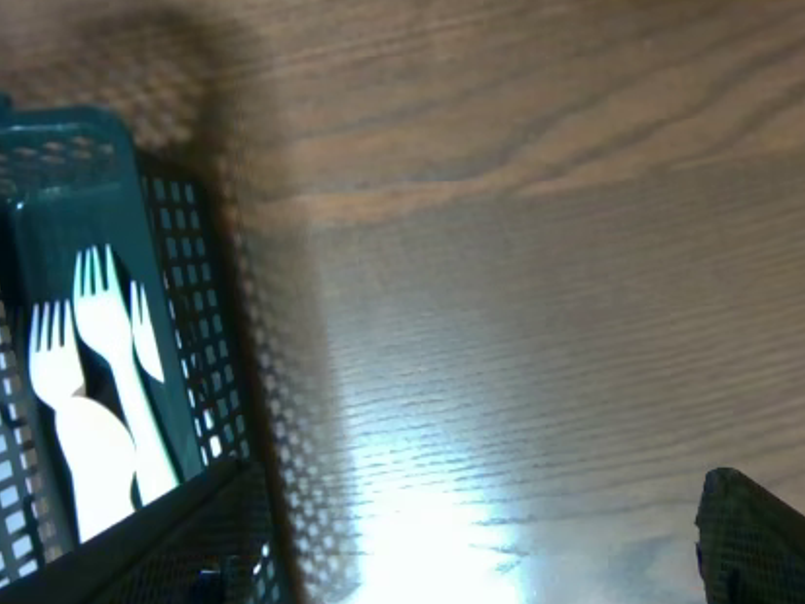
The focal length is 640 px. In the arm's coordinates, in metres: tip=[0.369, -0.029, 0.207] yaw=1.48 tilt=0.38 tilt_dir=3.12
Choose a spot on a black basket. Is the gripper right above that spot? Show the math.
Black basket: at (0, 188)
Going straight down, the gripper lands at: (492, 327)
Error right in the image ≈ -0.227 m
Error up in the image ≈ 0.066 m
Image right, in the arm's axes = (cos(yaw), sin(yaw)) = (cos(1.48), sin(1.48)) = (0.091, 0.996)
Image up, in the arm's axes = (-sin(yaw), cos(yaw)) = (-0.996, 0.091)
Move = error right * image right + error up * image up = -0.227 * (0.091, 0.996) + 0.066 * (-0.996, 0.091) = (-0.086, -0.220) m
New position = tip + move = (0.369, -0.029) + (-0.086, -0.220) = (0.283, -0.249) m
Length of the move = sqrt((-0.086)^2 + (-0.220)^2) = 0.236 m
Lined up (within 0.02 m)? 0.236 >= 0.02, so no
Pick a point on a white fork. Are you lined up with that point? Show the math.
White fork: at (104, 328)
Going straight down, the gripper lands at: (492, 327)
Error right in the image ≈ -0.188 m
Error up in the image ≈ -0.001 m
Image right, in the arm's axes = (cos(yaw), sin(yaw)) = (cos(1.48), sin(1.48)) = (0.091, 0.996)
Image up, in the arm's axes = (-sin(yaw), cos(yaw)) = (-0.996, 0.091)
Move = error right * image right + error up * image up = -0.188 * (0.091, 0.996) + (-0.001) * (-0.996, 0.091) = (-0.016, -0.187) m
New position = tip + move = (0.369, -0.029) + (-0.016, -0.187) = (0.353, -0.216) m
Length of the move = sqrt((-0.016)^2 + (-0.187)^2) = 0.188 m
Lined up (within 0.02 m)? 0.188 >= 0.02, so no
